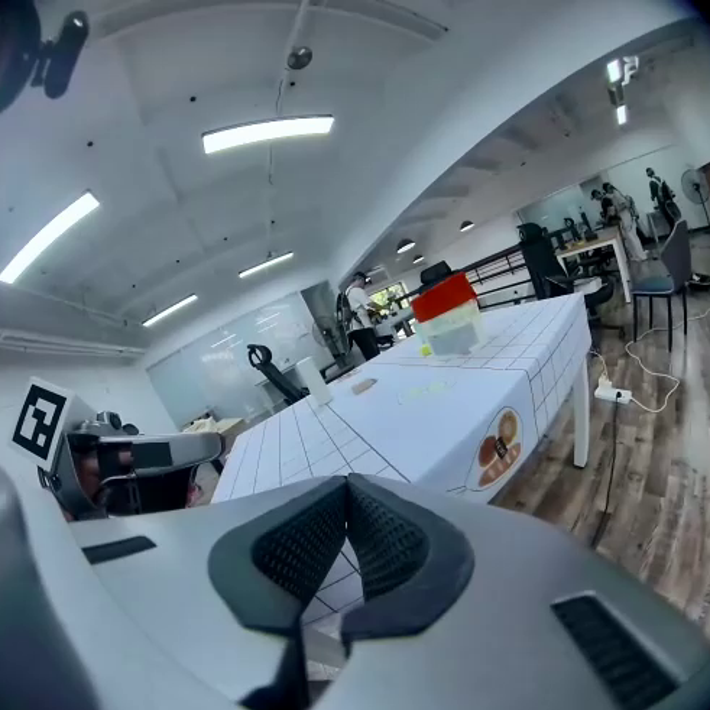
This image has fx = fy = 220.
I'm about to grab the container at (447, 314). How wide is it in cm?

17.5

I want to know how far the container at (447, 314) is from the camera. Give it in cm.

54.9

